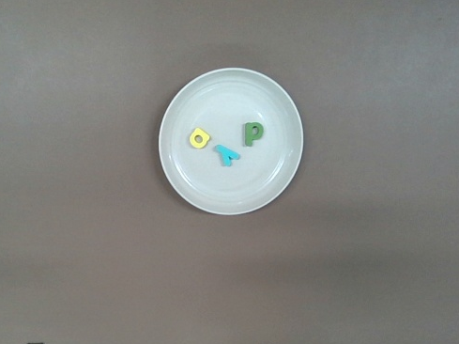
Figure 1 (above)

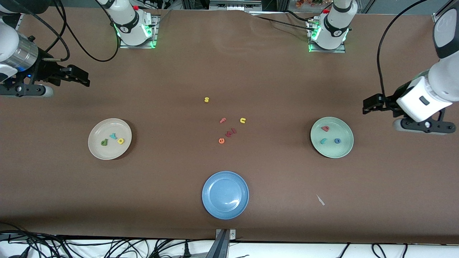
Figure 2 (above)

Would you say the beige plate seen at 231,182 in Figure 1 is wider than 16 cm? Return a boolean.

true

